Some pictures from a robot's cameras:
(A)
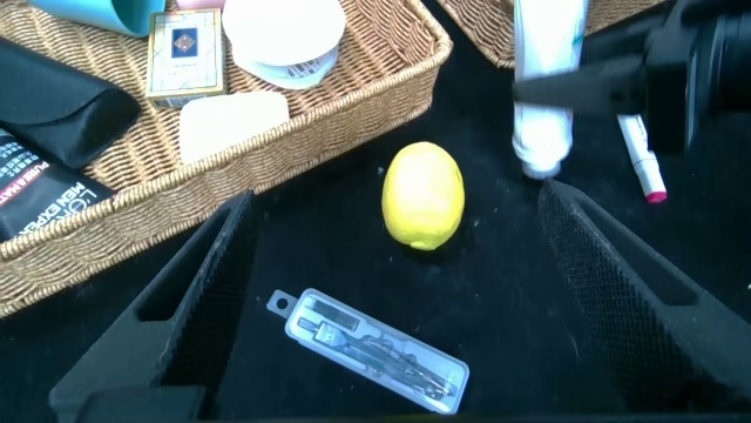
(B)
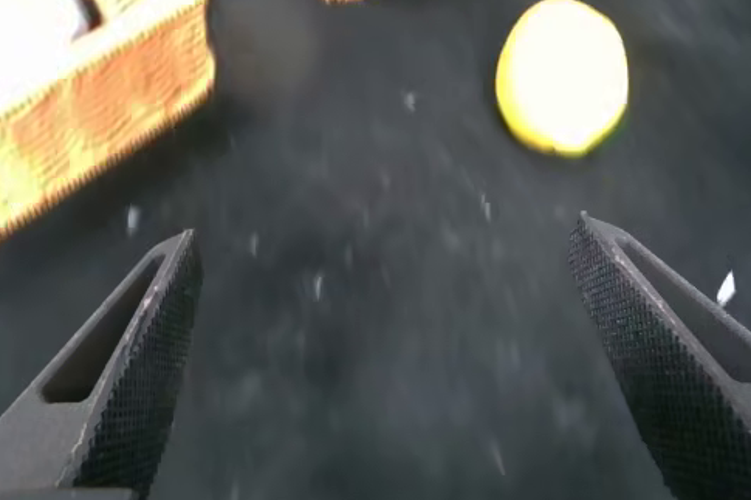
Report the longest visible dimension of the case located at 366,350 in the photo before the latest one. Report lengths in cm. ~12.6 cm
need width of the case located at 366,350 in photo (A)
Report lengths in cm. ~3.6 cm
